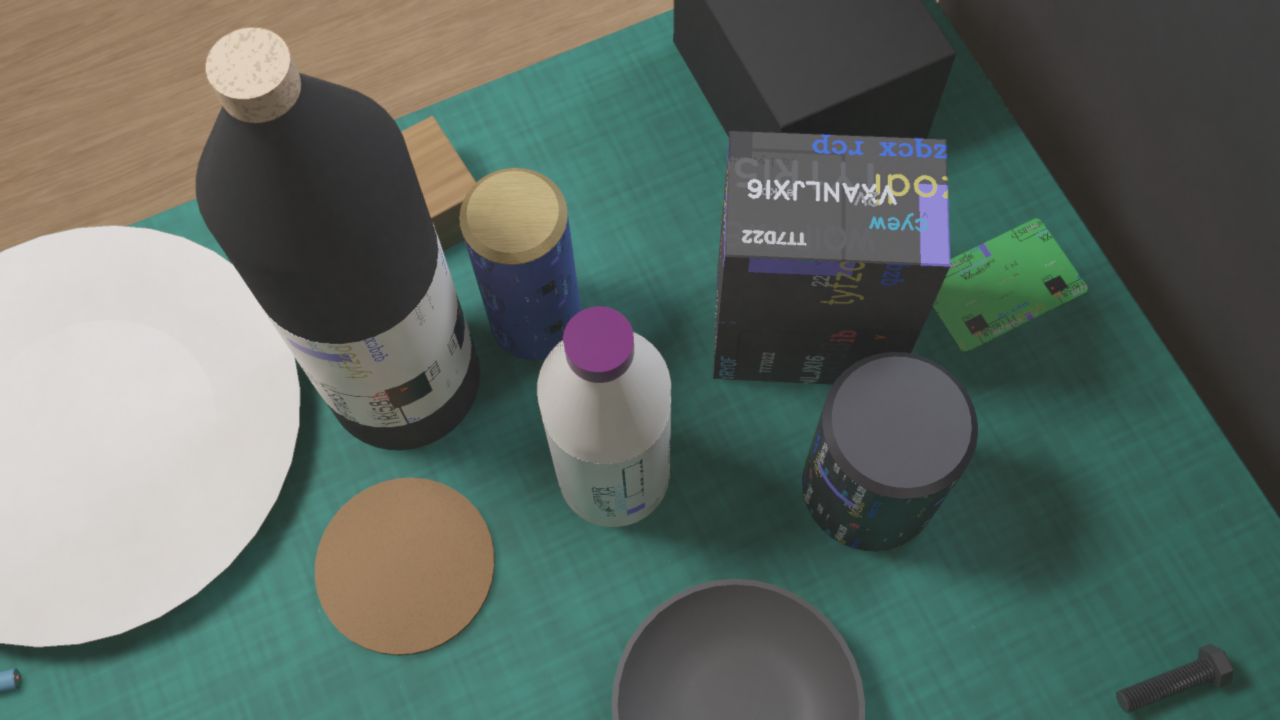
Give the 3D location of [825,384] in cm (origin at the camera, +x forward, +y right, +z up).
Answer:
(76.5, 10.5, -1.4)

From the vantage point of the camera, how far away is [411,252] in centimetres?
58.1

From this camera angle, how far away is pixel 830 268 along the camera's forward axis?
2.054 ft

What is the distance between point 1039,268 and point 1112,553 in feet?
0.561

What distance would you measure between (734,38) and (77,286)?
0.404 m

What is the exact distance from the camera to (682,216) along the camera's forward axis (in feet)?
2.644

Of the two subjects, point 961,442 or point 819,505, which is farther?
point 819,505

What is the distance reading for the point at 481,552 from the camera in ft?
2.386

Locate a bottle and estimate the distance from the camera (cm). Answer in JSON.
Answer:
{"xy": [336, 243], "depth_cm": 53.5}

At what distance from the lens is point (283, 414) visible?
0.742 m

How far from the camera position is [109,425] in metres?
0.758

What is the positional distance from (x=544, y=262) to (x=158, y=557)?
0.882 feet

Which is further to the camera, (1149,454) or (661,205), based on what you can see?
(661,205)

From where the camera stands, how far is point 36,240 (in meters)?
0.782

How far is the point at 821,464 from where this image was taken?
664 millimetres

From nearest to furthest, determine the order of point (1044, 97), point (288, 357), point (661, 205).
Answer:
point (288, 357)
point (661, 205)
point (1044, 97)

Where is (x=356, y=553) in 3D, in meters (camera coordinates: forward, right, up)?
(0.728, -0.153, -0.104)

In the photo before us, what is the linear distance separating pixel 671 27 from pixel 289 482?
0.368 meters
